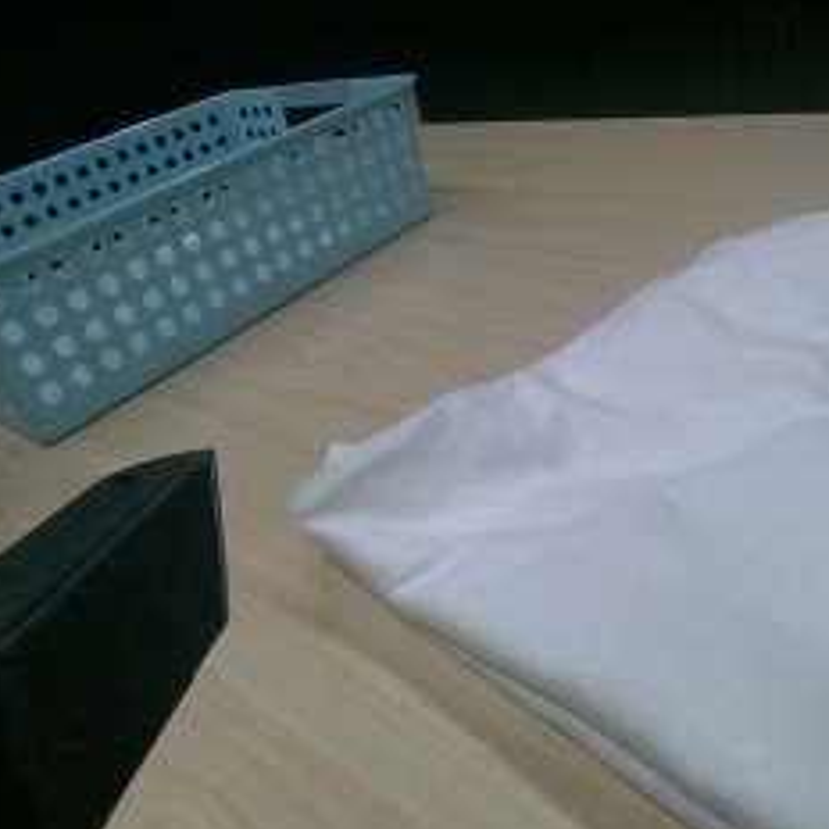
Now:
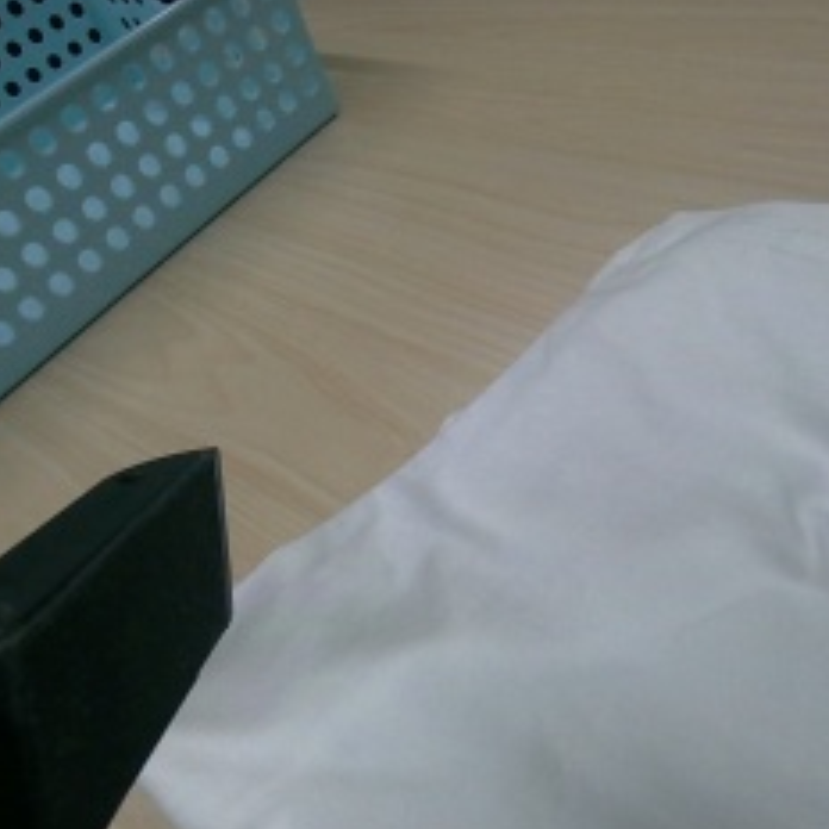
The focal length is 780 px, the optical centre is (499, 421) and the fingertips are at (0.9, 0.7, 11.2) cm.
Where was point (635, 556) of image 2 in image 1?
[716, 405]
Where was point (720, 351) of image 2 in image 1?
[770, 292]
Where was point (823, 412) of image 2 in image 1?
out of view
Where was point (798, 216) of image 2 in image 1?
[821, 218]
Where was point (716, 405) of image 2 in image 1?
[769, 321]
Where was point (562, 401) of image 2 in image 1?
[654, 324]
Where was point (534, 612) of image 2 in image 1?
[638, 443]
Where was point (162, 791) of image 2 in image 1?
[355, 545]
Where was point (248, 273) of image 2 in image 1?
[367, 304]
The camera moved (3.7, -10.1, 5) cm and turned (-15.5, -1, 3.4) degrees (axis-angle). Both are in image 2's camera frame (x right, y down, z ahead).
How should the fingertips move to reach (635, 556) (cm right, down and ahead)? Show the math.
Match in image 1: (716, 405)
Lens distortion: small
Corrected for the turn = (716, 405) rotated by (15.5, 1, -3.4) degrees = (733, 173)
Shift in y = 173 - 556 = -383 px
Pixels from centre = 173 - 421 = -248 px
Depth = (focal length · move down - pixels from centre · move ahead) / shift = (780 · (-10.1) - (-248) · 5) / (-383) = (-7878 - (-1240)) / (-383) = -6638 / (-383) = 17.3 cm
Right of the camera = (x - centre x) · depth / focal length = (635 - 499) · 17.3 / 780 = 3.0 cm
Down from the camera = (y - centre y) · depth / focal length = (556 - 421) · 17.3 / 780 = 3.0 cm
From the fingertips = (right, down, depth) - fingertips = (3.0, 3.0, 17.3) - (0.9, 0.7, 11.2) = (2.1, 2.3, 6.1) cm
Between the fingers? no
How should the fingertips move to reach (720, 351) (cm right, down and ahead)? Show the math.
Match in image 1: (770, 292)
Lens distortion: small
Corrected for the turn = (770, 292) rotated by (15.5, 1, -3.4) degrees = (795, 39)
Shift in y = 39 - 351 = -312 px
Pixels from centre = 39 - 421 = -382 px
Depth = (focal length · move down - pixels from centre · move ahead) / shift = (780 · (-10.1) - (-382) · 5) / (-312) = (-7878 - (-1910)) / (-312) = -5968 / (-312) = 19.1 cm
Right of the camera = (x - centre x) · depth / focal length = (720 - 499) · 19.1 / 780 = 5.4 cm
Down from the camera = (y - centre y) · depth / focal length = (351 - 421) · 19.1 / 780 = -1.7 cm
From the fingertips = (right, down, depth) - fingertips = (5.4, -1.7, 19.1) - (0.9, 0.7, 11.2) = (4.5, -2.4, 7.9) cm
Between the fingers? no
